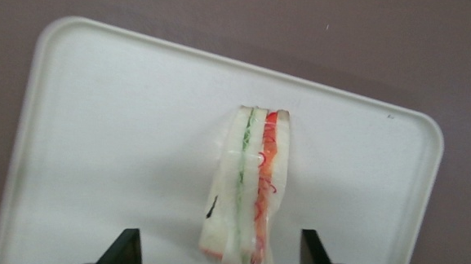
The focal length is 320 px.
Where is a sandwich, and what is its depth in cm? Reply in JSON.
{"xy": [248, 191], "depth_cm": 26.2}
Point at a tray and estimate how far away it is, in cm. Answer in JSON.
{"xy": [106, 148], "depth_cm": 28.9}
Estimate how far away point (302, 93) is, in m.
0.300
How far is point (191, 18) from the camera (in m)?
0.288
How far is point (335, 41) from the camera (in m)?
0.300
